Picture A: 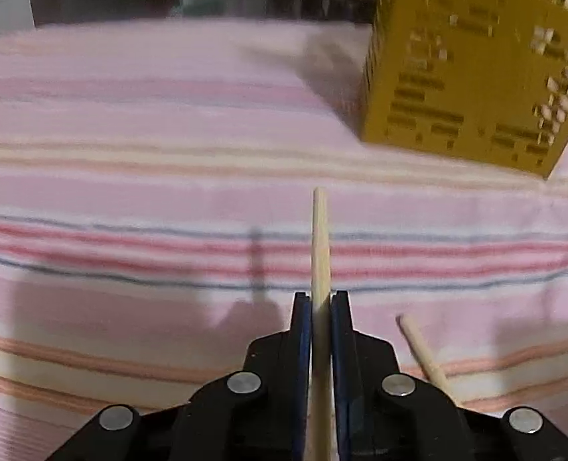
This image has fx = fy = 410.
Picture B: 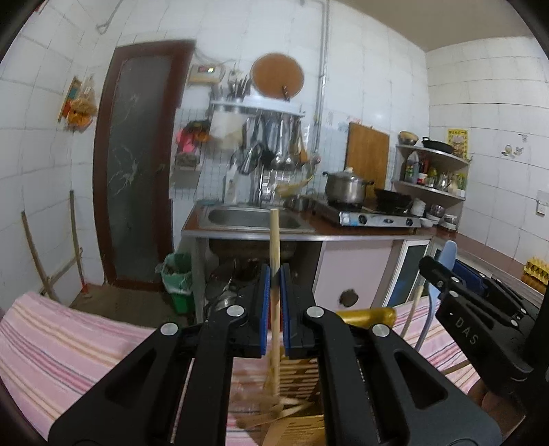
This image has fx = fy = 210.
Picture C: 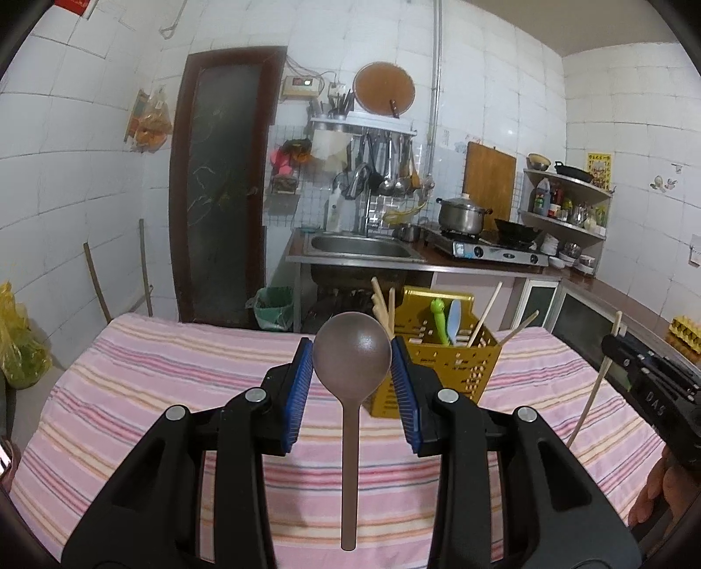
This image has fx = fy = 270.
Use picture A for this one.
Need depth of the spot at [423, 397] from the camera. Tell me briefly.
Roughly 7.3 cm.
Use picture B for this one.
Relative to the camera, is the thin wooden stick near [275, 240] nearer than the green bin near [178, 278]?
Yes.
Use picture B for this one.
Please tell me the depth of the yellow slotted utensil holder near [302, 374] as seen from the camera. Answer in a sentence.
It's about 17.6 cm away.
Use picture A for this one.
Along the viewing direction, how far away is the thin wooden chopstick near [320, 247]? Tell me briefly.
Looks like 14.1 cm.
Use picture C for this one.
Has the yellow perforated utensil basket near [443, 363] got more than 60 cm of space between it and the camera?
No.
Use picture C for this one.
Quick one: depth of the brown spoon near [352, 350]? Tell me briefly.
10.7 cm or so.
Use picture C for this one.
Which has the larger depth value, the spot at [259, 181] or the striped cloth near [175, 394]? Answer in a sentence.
I think the spot at [259, 181].
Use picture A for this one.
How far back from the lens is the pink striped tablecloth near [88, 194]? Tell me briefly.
About 21.3 cm.
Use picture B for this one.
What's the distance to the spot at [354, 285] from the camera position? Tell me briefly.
117.2 cm from the camera.
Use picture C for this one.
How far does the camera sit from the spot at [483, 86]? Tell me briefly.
Close to 134.8 cm.
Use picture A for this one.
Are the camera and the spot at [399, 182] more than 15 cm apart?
Yes.
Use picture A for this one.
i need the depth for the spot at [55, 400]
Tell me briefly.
Looks like 14.2 cm.
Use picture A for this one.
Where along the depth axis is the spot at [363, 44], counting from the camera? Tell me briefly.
Depth: 35.3 cm.
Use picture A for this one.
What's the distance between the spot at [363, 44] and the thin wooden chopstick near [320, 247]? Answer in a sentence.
It's about 28.6 cm.
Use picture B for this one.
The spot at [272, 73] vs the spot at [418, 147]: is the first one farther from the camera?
No.
